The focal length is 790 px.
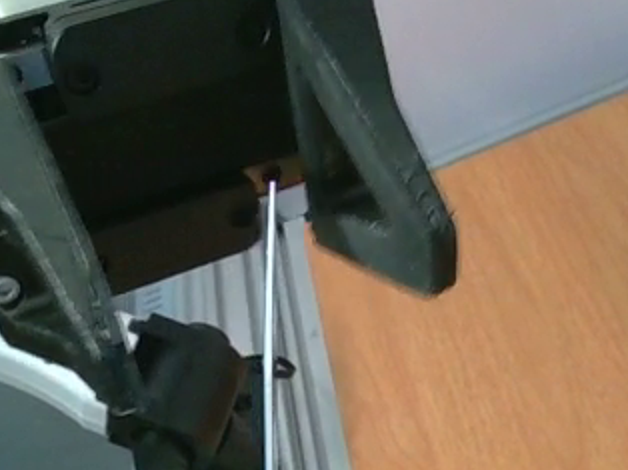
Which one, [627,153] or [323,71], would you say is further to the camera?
[627,153]

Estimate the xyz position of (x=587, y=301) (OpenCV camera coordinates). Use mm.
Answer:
(187, 46, 551)

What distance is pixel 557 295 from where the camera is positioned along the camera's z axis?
0.56 meters

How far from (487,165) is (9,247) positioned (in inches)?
22.21

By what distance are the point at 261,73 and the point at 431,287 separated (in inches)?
2.94

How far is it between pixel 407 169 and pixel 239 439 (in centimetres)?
39.8

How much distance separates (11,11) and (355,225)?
3.40 inches

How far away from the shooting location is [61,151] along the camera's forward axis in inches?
6.86

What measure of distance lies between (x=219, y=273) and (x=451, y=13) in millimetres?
299

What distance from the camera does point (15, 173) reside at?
0.445 ft

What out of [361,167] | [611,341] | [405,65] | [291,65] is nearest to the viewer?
[361,167]

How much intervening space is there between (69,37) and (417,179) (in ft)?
0.25

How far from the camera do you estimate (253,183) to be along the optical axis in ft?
0.66

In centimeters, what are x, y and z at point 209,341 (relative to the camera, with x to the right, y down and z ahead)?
(-6.4, 6.5, 47.5)

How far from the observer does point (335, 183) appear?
0.18m

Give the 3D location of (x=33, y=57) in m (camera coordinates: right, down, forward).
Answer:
(-0.058, -0.036, 0.162)

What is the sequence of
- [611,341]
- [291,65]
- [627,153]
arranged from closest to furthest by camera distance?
[291,65]
[611,341]
[627,153]

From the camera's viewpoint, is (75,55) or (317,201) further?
(317,201)

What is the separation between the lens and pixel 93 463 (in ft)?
2.02

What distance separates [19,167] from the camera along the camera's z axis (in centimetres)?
13.6

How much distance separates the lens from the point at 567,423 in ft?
1.62

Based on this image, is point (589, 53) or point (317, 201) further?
point (589, 53)

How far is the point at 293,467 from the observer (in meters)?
0.55
